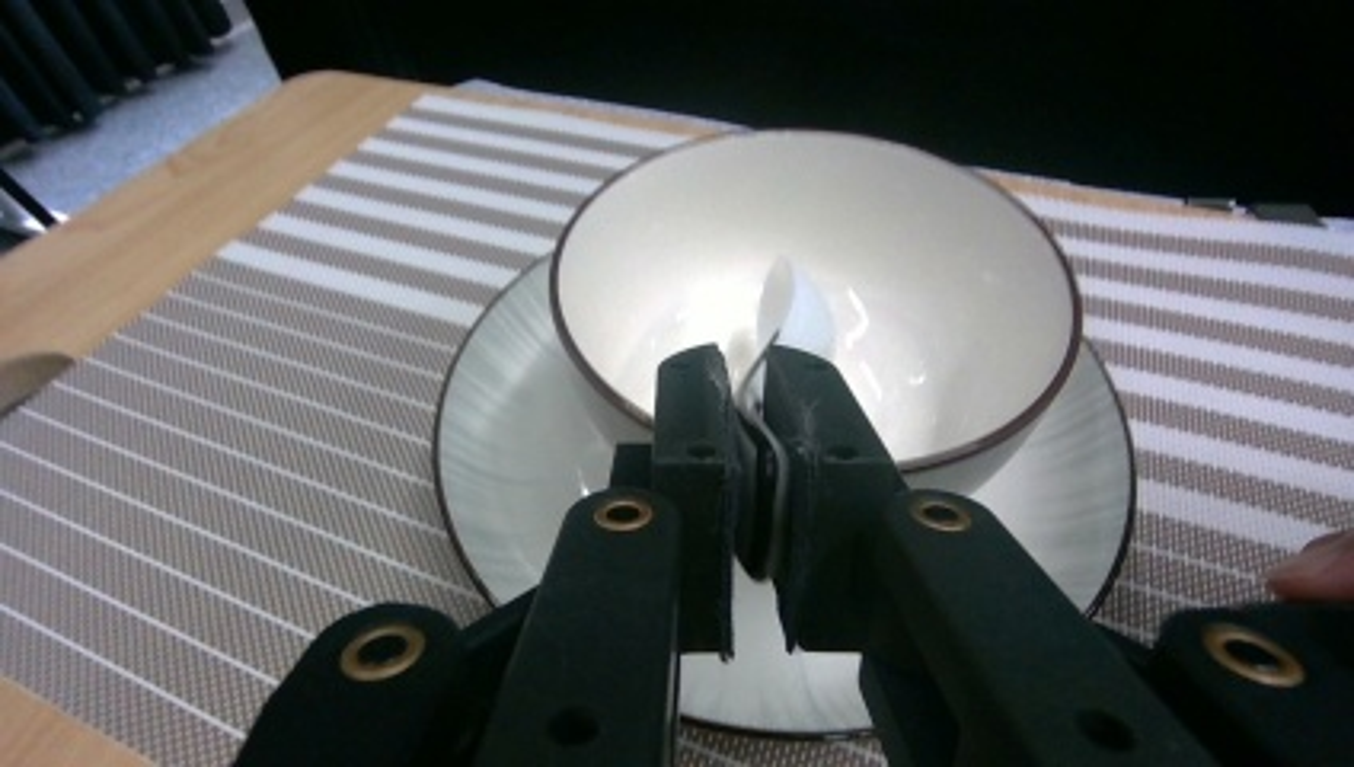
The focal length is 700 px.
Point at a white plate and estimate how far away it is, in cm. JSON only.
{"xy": [534, 429], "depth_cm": 20.2}
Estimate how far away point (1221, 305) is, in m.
0.241
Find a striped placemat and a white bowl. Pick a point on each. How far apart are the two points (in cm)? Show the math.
Striped placemat: pixel (218, 496), depth ≈ 21.0 cm
White bowl: pixel (937, 273), depth ≈ 18.0 cm
Difference across the image ≈ 21.7 cm
Depth difference = 21.0 - 18.0 = 3.0 cm
Distance = sqrt(difference across the image^2 + depth difference^2) = sqrt(21.7^2 + 3.0^2) = 21.9 cm
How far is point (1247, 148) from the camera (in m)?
0.940
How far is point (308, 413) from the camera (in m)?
0.231
